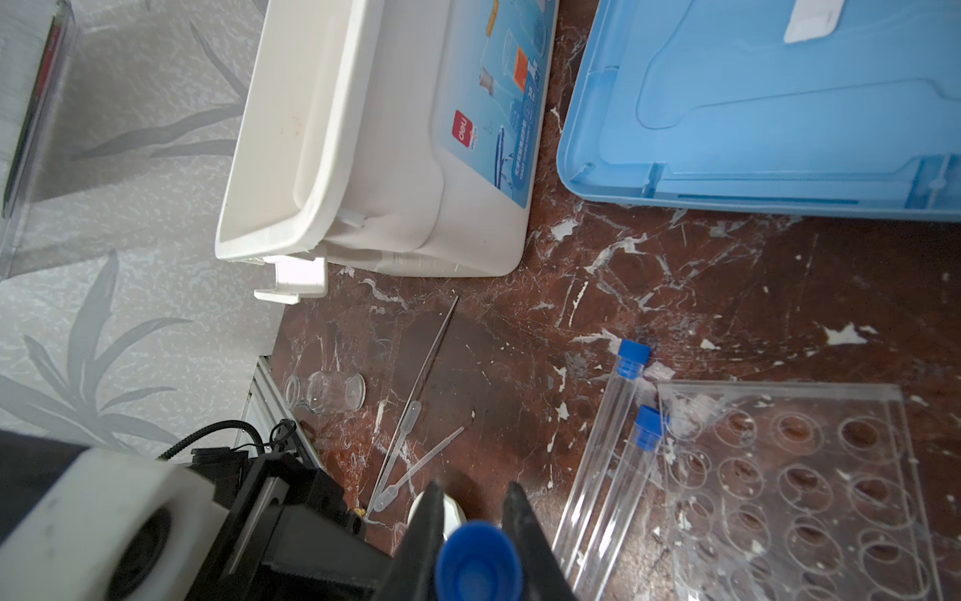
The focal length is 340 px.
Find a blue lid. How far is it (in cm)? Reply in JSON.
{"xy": [478, 572], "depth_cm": 6.7}
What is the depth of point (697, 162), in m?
0.196
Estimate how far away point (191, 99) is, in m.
0.549
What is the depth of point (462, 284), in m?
0.325
